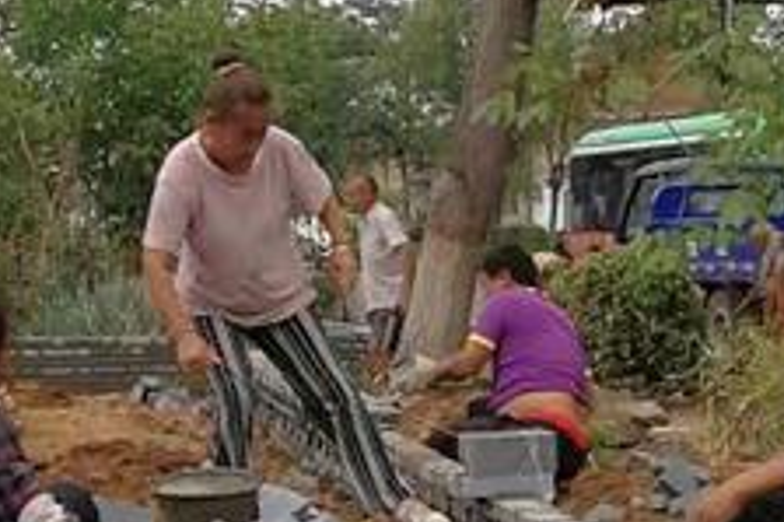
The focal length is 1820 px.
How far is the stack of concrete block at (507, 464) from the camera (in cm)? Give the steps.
Edges: (459, 463), (556, 463)
Real size ≈ 30.7 cm
Apparent size = 556 − 459 = 97 px
Depth = focal length × real size ÷ apparent size = 1820 × 30.7 ÷ 97 = 576.0 cm
